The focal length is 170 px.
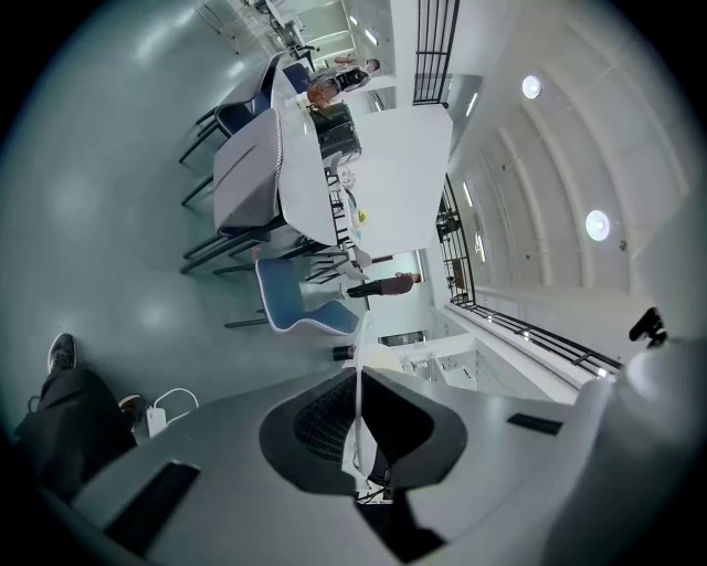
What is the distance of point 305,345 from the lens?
70.59 inches

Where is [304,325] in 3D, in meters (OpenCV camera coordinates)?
(-0.241, 0.198, 0.750)

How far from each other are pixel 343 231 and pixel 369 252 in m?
1.902

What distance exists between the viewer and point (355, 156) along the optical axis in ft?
10.874

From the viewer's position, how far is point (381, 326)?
595.0cm

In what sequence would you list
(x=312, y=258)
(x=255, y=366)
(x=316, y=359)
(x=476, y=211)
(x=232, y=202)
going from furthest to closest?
(x=476, y=211) > (x=312, y=258) > (x=316, y=359) > (x=255, y=366) > (x=232, y=202)

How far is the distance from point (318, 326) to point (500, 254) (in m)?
7.428

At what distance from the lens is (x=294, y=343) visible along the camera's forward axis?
5.276 ft

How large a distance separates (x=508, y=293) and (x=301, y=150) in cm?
648.8

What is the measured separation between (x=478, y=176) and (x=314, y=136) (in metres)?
7.504

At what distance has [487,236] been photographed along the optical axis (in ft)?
18.185

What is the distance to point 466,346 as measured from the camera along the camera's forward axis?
2428 mm

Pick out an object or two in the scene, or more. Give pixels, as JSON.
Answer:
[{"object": "plate", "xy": [361, 355]}]

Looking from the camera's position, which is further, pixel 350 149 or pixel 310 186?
pixel 350 149

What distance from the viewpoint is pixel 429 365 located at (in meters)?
2.498

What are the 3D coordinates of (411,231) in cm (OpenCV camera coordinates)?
(124.1, -115.8, 352.2)

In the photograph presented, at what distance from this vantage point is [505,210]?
474.1 centimetres

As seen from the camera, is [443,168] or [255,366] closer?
[255,366]
